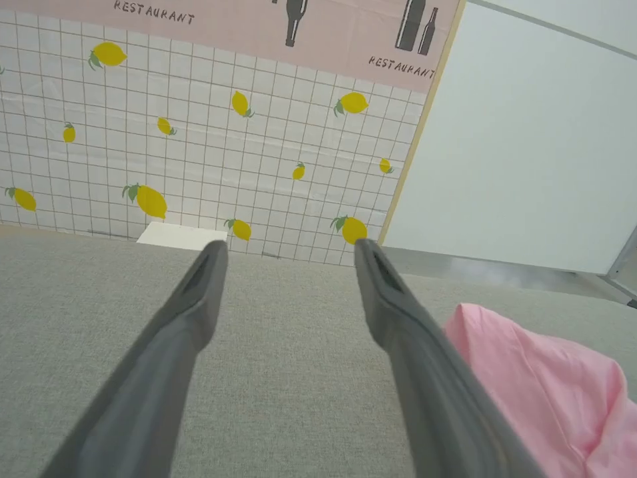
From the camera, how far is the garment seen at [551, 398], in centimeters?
It's 21.7 cm away.
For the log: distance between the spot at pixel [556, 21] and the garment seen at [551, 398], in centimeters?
Roughly 118.4 cm.
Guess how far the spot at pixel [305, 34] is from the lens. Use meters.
Estimated at 0.726 m.
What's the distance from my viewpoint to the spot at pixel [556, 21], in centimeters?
96.7 cm or so.
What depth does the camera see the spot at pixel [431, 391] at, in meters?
Depth: 0.067 m.
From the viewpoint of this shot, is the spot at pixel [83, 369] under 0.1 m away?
nope
